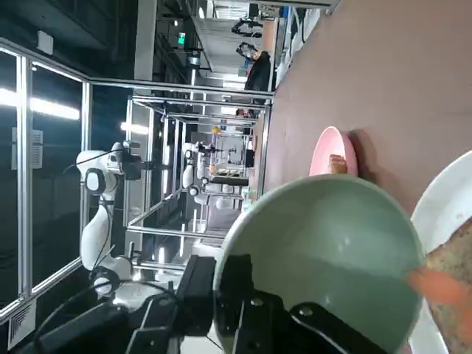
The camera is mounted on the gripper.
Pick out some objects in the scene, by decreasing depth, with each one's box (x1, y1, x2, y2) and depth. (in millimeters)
pink bowl: [310, 126, 358, 176], 479 mm
brown food piece: [329, 154, 347, 174], 359 mm
white plate: [410, 151, 472, 354], 207 mm

